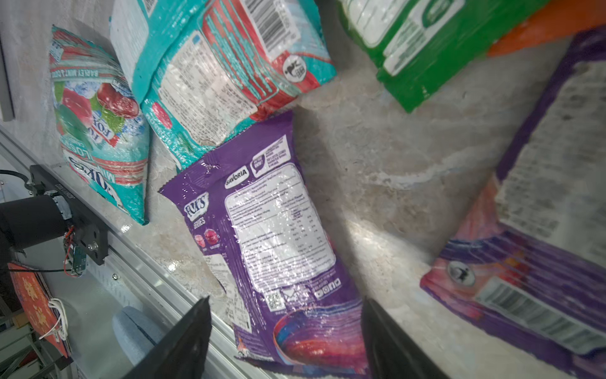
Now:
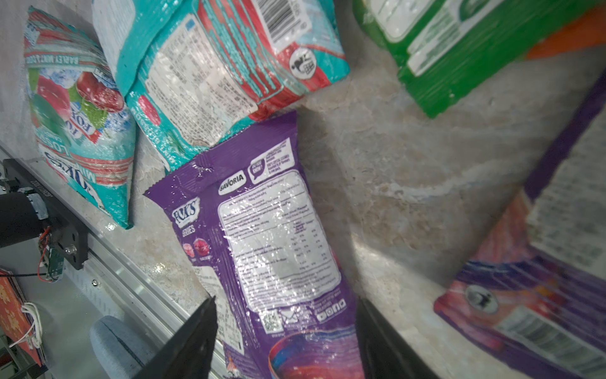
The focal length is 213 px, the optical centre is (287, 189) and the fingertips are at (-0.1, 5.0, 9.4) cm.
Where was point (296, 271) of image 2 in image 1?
[294, 254]
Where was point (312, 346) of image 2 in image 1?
[311, 321]
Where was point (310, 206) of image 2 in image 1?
[306, 195]
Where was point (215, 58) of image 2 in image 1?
[218, 67]
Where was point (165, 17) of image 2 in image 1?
[174, 33]
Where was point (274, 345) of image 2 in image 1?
[277, 322]
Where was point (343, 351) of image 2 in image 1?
[340, 326]
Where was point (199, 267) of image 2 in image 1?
[209, 256]
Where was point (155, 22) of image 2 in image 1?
[166, 38]
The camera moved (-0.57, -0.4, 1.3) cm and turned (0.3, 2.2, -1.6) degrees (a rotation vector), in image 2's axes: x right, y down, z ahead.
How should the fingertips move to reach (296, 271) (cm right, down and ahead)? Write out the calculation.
In image 1: (294, 254)
Lens distortion: small
Without the rotation = (294, 254) rotated by (-0.3, -2.2, 1.6) degrees = (284, 255)
Disparity in y = 255 - 271 = -16 px
Pixels from centre = 255 - 189 = 66 px
Depth = (focal length * move down - pixels from centre * move ahead) / disparity = (213 * (-0.4) - 66 * 1.3) / (-16) = (-85.2 - 85.8) / (-16) = -171 / (-16) = 10.7 cm
Right of the camera ~ 0.4 cm
Down from the camera ~ 3.9 cm
Offset = (right, down, depth) - fingertips = (0.4, 3.9, 10.7) - (-0.1, 5.0, 9.4) = (0.5, -1.1, 1.3) cm
Between the fingers? no
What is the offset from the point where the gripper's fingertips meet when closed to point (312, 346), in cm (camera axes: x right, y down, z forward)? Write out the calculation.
In image 1: (311, 321)
Lens distortion: small
Without the rotation = (311, 321) rotated by (-0.3, -2.2, 1.6) degrees = (299, 323)
Disparity in y = 323 - 346 = -23 px
Pixels from centre = 323 - 189 = 134 px
Depth = (focal length * move down - pixels from centre * move ahead) / disparity = (213 * (-0.4) - 134 * 1.3) / (-23) = (-85.2 - 174.2) / (-23) = -259.4 / (-23) = 11.3 cm
Right of the camera ~ 1.4 cm
Down from the camera ~ 7.8 cm
Offset = (right, down, depth) - fingertips = (1.4, 7.8, 11.3) - (-0.1, 5.0, 9.4) = (1.5, 2.8, 1.9) cm
Between the fingers? no
